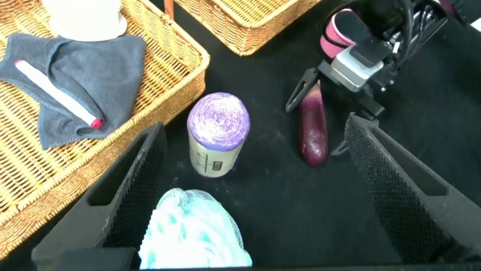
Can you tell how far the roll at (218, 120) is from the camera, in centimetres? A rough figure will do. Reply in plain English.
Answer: From where the picture was taken, the roll at (218, 120) is about 24 centimetres away.
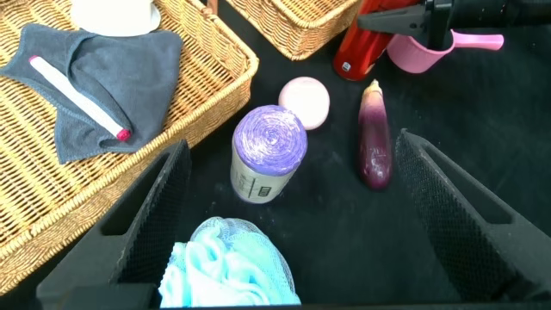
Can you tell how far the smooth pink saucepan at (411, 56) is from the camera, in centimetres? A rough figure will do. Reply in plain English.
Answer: From where the picture was taken, the smooth pink saucepan at (411, 56) is about 42 centimetres away.
